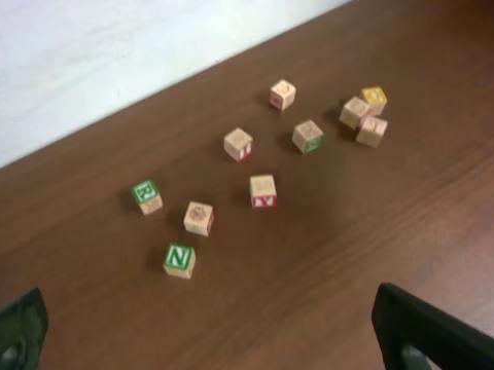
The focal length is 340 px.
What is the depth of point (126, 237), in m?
0.45
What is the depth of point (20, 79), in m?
0.45
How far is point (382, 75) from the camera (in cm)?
58.2
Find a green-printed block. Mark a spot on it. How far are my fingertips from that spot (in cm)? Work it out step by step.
Where the fingertips would meet: pixel (208, 303), depth ≈ 9.5 cm
Green-printed block: pixel (180, 253), depth ≈ 40.1 cm
Ahead = object depth - fingertip depth = 40.1 - 9.5 = 30.6 cm
Right of the fingertips ≈ -3.7 cm
Down from the fingertips ≈ 4.8 cm
Straight-line distance = sqrt(ahead^2 + right^2 + down^2) = sqrt(30.6^2 + (-3.7)^2 + 4.8^2) = 31.2 cm
